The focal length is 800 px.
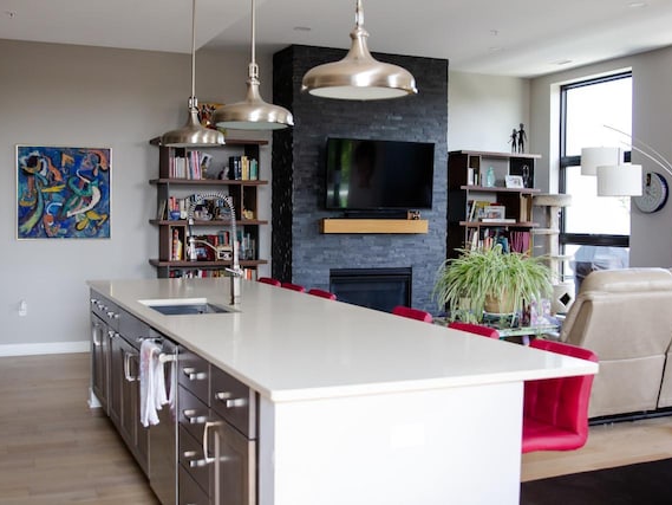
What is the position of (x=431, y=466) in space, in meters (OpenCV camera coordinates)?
(0.29, 0.65, 2.44)

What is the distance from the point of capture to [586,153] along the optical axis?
6.72 m

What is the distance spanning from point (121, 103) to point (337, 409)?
6.20m

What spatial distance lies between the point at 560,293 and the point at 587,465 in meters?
4.50

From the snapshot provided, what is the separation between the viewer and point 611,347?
4.76 m

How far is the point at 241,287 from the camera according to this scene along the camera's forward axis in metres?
5.23

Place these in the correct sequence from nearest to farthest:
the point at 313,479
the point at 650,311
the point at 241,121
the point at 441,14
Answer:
the point at 313,479, the point at 241,121, the point at 650,311, the point at 441,14

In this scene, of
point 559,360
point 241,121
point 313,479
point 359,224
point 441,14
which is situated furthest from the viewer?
point 359,224

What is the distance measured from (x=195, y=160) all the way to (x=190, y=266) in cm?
104

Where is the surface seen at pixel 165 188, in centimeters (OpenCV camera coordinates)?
(-164, -62, 768)

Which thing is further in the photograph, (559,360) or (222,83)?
(222,83)

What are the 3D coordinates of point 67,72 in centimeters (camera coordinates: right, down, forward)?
(-256, -171, 759)

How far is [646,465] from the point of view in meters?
4.35

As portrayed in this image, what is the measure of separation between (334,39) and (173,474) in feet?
17.2

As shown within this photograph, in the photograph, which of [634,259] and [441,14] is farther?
[634,259]

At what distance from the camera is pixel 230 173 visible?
26.0ft

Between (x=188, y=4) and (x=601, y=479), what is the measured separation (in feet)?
13.4

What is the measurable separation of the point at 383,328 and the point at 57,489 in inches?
73.5

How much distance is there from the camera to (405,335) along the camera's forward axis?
10.4 feet

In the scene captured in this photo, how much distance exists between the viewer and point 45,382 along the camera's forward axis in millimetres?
6329

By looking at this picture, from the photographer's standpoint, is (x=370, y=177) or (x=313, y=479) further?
(x=370, y=177)

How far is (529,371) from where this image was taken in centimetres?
249

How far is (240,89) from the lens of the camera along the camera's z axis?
8203mm
